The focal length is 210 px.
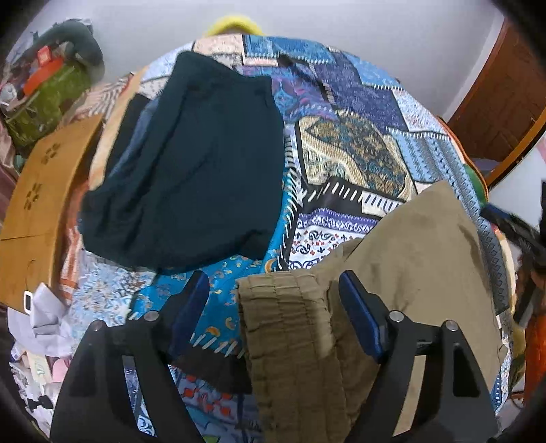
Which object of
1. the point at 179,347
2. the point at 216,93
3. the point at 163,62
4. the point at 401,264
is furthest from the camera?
the point at 163,62

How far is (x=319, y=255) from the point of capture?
0.622 feet

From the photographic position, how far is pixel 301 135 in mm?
260

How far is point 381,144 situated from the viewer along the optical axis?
11.09 inches

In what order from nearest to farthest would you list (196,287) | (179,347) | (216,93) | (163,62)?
(179,347) < (196,287) < (216,93) < (163,62)

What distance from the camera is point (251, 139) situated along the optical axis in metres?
0.27

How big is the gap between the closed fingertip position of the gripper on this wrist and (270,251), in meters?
0.04

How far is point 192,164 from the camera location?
0.24 m

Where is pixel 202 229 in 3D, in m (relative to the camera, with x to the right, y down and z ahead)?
(-0.076, 0.011, 0.213)

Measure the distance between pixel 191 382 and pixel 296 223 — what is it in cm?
17.5

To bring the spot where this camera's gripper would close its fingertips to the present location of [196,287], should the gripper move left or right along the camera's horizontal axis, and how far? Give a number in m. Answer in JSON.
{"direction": "left", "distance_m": 0.037}

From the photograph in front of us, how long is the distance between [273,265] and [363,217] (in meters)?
0.12

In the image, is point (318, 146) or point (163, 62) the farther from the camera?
point (163, 62)

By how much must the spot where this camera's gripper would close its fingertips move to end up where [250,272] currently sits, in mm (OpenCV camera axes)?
(-23, 18, 71)

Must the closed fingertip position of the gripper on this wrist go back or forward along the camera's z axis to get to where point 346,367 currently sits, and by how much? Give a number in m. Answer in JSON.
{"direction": "back", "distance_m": 0.048}

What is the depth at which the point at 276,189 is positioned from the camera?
21.8 centimetres

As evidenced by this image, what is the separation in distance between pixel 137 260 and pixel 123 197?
73mm

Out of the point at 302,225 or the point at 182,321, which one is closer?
the point at 182,321

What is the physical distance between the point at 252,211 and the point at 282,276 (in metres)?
0.10

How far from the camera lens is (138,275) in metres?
0.22

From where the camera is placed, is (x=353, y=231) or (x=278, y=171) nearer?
(x=353, y=231)

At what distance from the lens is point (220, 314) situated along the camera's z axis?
161 millimetres

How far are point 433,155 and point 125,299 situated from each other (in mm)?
588

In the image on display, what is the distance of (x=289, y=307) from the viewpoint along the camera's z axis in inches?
4.29

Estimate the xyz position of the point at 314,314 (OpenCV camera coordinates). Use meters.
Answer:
(0.022, 0.053, 0.105)

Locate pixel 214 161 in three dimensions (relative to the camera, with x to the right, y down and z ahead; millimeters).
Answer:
(-75, -72, 251)

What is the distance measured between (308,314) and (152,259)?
18.3 cm
